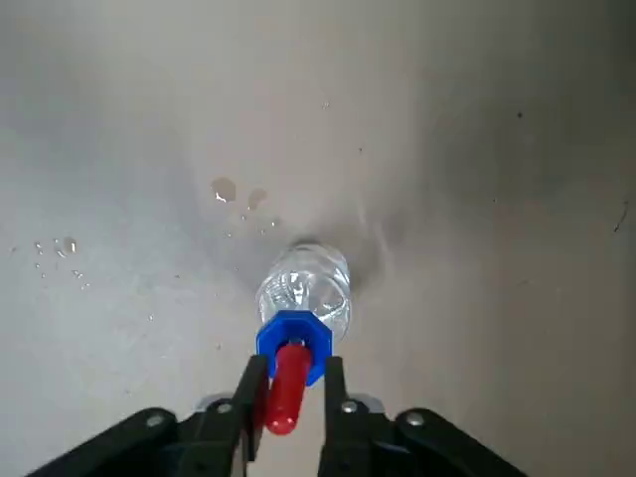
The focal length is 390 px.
(1) Find the depth of the point at (229, 56). Answer in a sentence.
Solution: The camera is separated from the point at (229, 56) by 0.247 meters.
(2) Quick one: the point at (181, 87) or the dropper bottle located at (302, 288), which is farther out from the camera? Answer in a sentence.
Solution: Given the dropper bottle located at (302, 288) and the point at (181, 87), the farther one from the lens is the point at (181, 87).
(3) need distance the point at (181, 87) to the dropper bottle located at (302, 288)
Answer in a sentence.
Solution: The segment joining the point at (181, 87) and the dropper bottle located at (302, 288) has a length of 0.158 meters.
(4) How much distance separates the camera from the point at (365, 107)? Answer in a sentence.
Solution: The point at (365, 107) lies at roughly 0.248 meters from the camera.
(5) What distance separates the point at (611, 260) from the camera? Answer in a sentence.
Solution: In this image, the depth of the point at (611, 260) is roughly 0.260 meters.
(6) Report the point-to-point distance between the point at (403, 338) and the point at (229, 56). Answer in a sentence.
Solution: The estimated distance from the point at (229, 56) to the point at (403, 338) is 0.228 meters.
